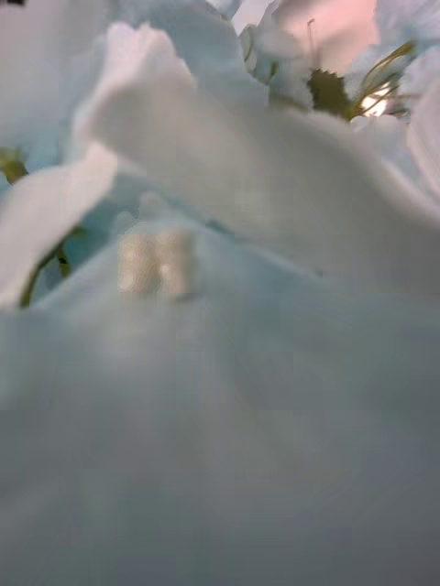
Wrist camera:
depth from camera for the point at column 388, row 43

185 millimetres

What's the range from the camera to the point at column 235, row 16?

201 millimetres

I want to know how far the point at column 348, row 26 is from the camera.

242 millimetres

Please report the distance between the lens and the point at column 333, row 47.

251 millimetres

